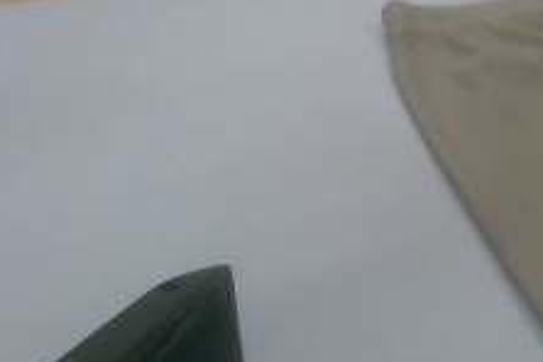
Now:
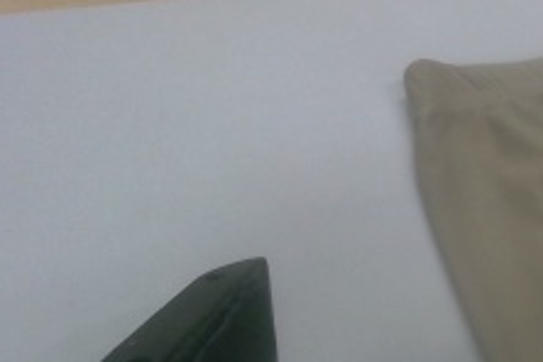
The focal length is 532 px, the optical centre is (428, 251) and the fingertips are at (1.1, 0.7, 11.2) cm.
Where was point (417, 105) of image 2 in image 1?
[391, 29]
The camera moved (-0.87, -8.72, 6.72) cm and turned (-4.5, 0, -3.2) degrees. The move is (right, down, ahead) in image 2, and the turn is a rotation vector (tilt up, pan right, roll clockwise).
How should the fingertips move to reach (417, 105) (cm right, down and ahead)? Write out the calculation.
In image 1: (391, 29)
Lens distortion: small
Without the rotation = (391, 29) rotated by (4.5, 0, 3.2) degrees = (404, -24)
Shift in y = -24 - 105 = -129 px
Pixels from centre = -24 - 251 = -275 px
Depth = (focal length * move down - pixels from centre * move ahead) / shift = (532 * (-8.72) - (-275) * 6.72) / (-129) = (-4639.04 - (-1848)) / (-129) = -2791.04 / (-129) = 21.6 cm
Right of the camera = (x - centre x) * depth / focal length = (417 - 428) * 21.6 / 532 = -0.4 cm
Down from the camera = (y - centre y) * depth / focal length = (105 - 251) * 21.6 / 532 = -5.9 cm
From the fingertips = (right, down, depth) - fingertips = (-0.4, -5.9, 21.6) - (1.1, 0.7, 11.2) = (-1.5, -6.6, 10.4) cm
Would the fingertips close on that exact spot? no
